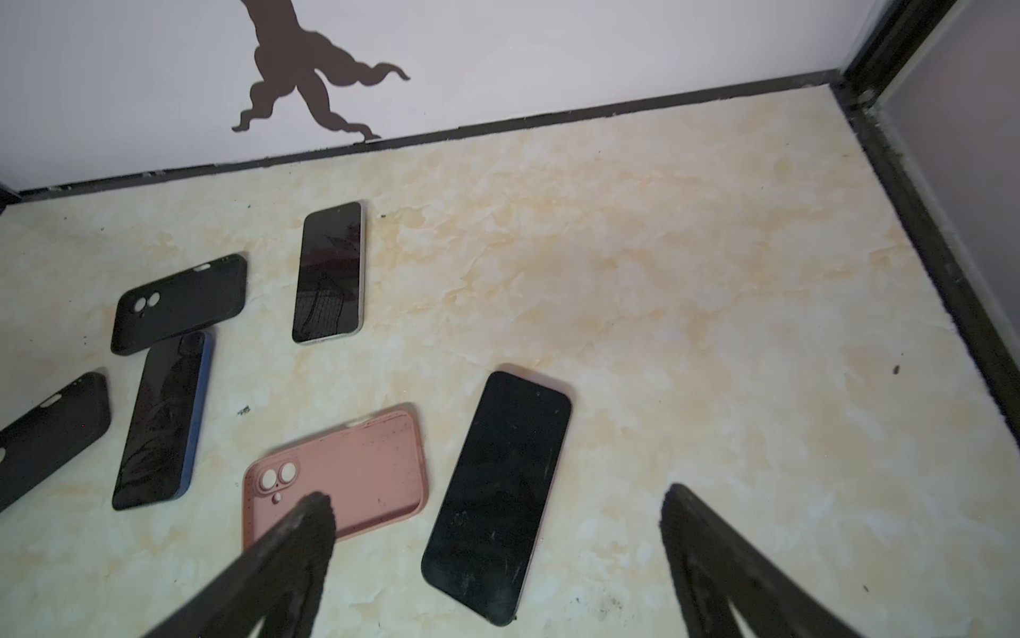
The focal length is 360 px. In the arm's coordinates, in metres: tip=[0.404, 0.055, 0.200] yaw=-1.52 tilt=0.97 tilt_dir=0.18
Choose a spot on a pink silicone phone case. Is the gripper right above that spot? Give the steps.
Pink silicone phone case: at (363, 463)
Spot straight below the gripper: (540, 507)
Gap right in the picture: about -0.142 m
Gap up in the picture: about 0.030 m
Picture right, in the arm's axes = (cos(yaw), sin(yaw)) = (cos(-1.52), sin(-1.52)) = (0.051, -0.999)
Picture up, in the arm's axes = (-sin(yaw), cos(yaw)) = (0.999, 0.051)
Move = gap right * picture right + gap up * picture up = -0.142 * (0.051, -0.999) + 0.030 * (0.999, 0.051) = (0.023, 0.143) m
New position = tip + move = (0.404, 0.055) + (0.023, 0.143) = (0.427, 0.198) m
Length of the move = sqrt(0.023^2 + 0.143^2) = 0.145 m
Lined up (within 0.02 m)? 0.145 >= 0.02, so no
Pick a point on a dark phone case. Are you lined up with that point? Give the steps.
Dark phone case: at (200, 295)
Spot straight below the gripper: (540, 507)
Gap right in the picture: about -0.358 m
Gap up in the picture: about 0.194 m
Picture right, in the arm's axes = (cos(yaw), sin(yaw)) = (cos(-1.52), sin(-1.52)) = (0.051, -0.999)
Picture up, in the arm's axes = (-sin(yaw), cos(yaw)) = (0.999, 0.051)
Move = gap right * picture right + gap up * picture up = -0.358 * (0.051, -0.999) + 0.194 * (0.999, 0.051) = (0.176, 0.368) m
New position = tip + move = (0.404, 0.055) + (0.176, 0.368) = (0.580, 0.423) m
Length of the move = sqrt(0.176^2 + 0.368^2) = 0.408 m
Lined up (within 0.02 m)? 0.408 >= 0.02, so no
